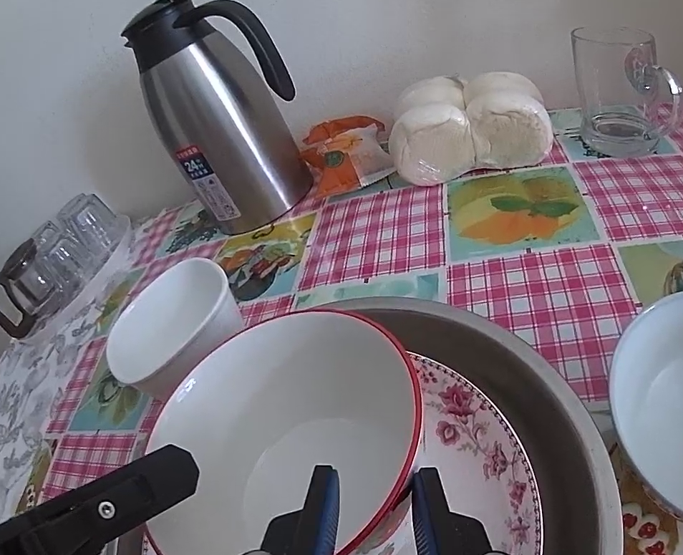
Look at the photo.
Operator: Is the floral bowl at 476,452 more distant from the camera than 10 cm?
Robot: yes
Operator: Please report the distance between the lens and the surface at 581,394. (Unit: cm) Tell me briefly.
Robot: Looks like 20.2 cm.
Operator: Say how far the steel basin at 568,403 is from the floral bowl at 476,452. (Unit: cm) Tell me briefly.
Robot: Looks like 4.3 cm.
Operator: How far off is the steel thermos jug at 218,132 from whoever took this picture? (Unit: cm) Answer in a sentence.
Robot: I'd estimate 41.0 cm.
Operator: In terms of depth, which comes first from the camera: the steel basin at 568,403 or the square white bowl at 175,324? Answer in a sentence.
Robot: The steel basin sits closer.
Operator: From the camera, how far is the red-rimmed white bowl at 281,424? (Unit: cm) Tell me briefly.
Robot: Maybe 18.4 cm.
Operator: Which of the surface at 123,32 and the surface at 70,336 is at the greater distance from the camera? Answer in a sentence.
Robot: The surface at 70,336 sits farther back.
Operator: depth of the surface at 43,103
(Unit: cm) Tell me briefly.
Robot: 57.2 cm, roughly.
